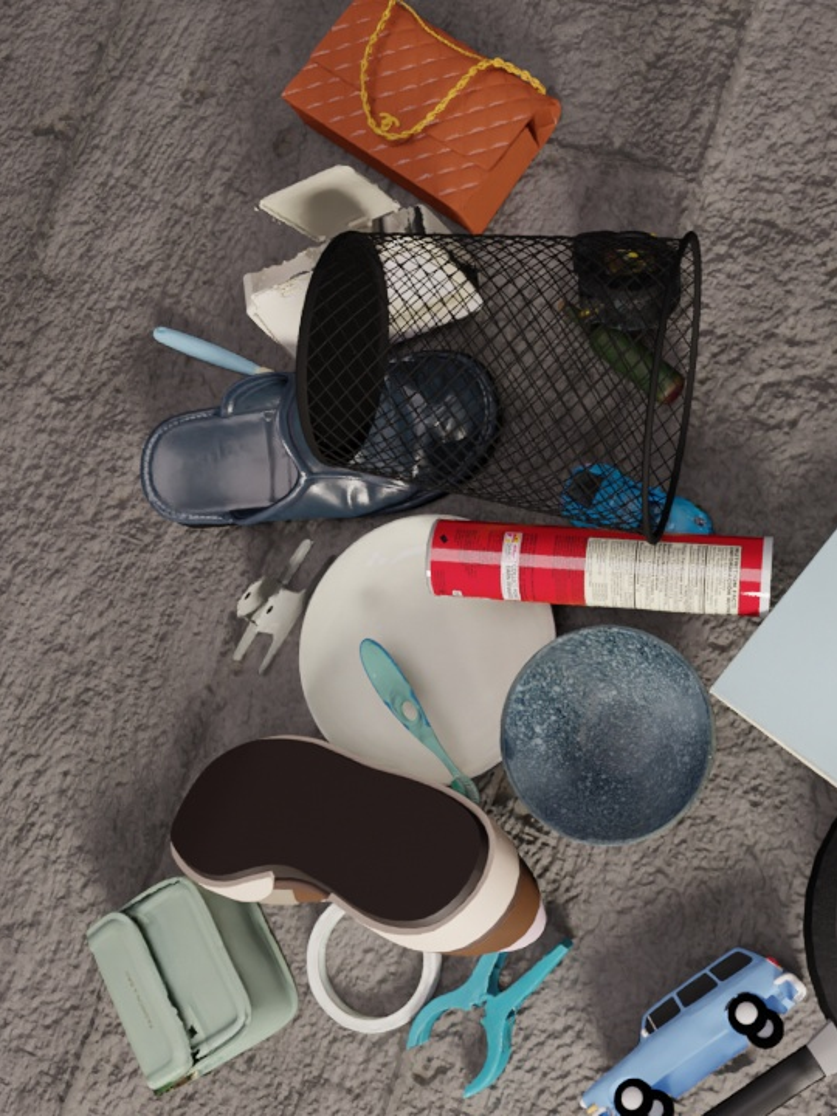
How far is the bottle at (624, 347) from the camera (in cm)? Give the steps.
Opposite edges: (563, 308), (681, 395)
True span parallel to the image plane ≈ 9.9 cm
Span in pixels = √((681 - 563)² + (395 - 308)²) = 147 px
Focal length ≈ 1420 px
Distance = focal length × true span / span in pixels = 1420 × 9.9 / 147 = 95.6 cm
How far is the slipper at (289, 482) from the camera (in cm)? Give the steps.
Opposite edges: (139, 469), (497, 423)
True span parallel to the image plane ≈ 24.6 cm
Span in pixels = √((497 - 139)² + (469 - 423)²) = 361 px
Distance = focal length × true span / span in pixels = 1420 × 24.6 / 361 = 96.8 cm
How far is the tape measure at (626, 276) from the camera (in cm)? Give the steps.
Opposite edges: (576, 282), (681, 281)
True span parallel to the image plane ≈ 7.0 cm
Span in pixels = √((681 - 576)² + (282 - 281)²) = 105 px
Distance = focal length × true span / span in pixels = 1420 × 7.0 / 105 = 94.7 cm
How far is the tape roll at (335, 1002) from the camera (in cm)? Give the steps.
Opposite edges: (307, 941), (429, 999)
True span parallel to the image plane ≈ 9.0 cm
Span in pixels = √((429 - 307)² + (999 - 941)²) = 135 px
Distance = focal length × true span / span in pixels = 1420 × 9.0 / 135 = 94.7 cm
